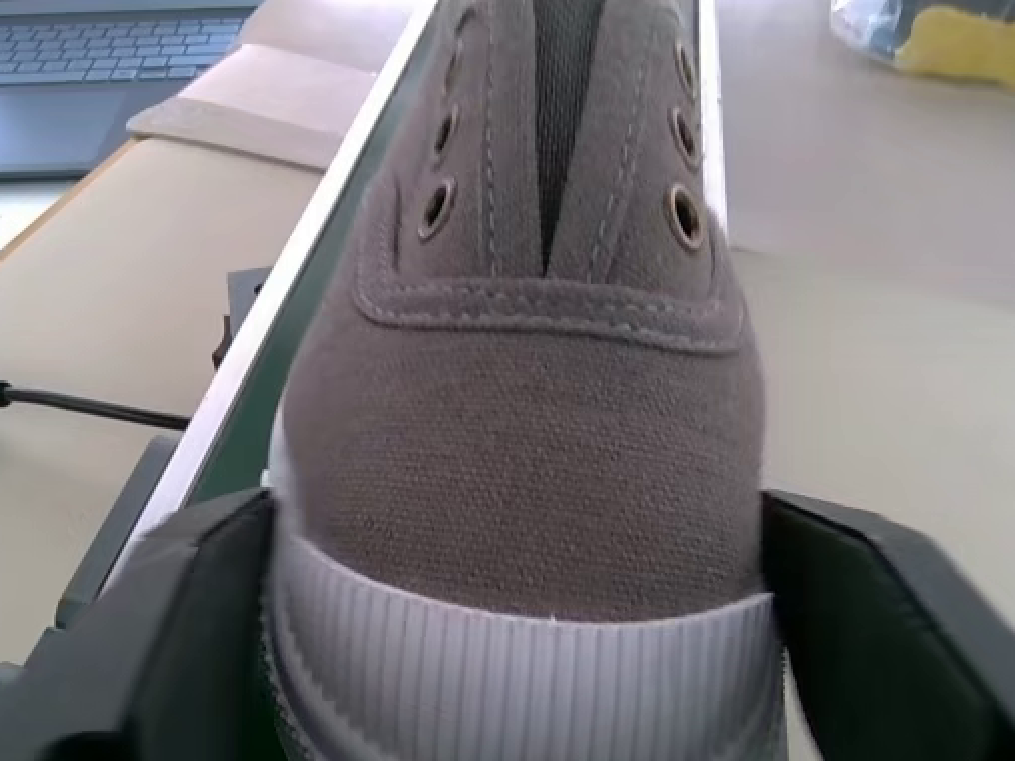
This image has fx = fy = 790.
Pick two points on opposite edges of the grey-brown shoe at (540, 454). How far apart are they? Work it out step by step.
Real size ≈ 6.0 cm
Opposite edges: (273, 454), (761, 454)
Size in the image = 761 − 273 = 488 px
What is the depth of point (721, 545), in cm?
8.6
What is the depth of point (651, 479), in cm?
8.2
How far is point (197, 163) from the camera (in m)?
0.316
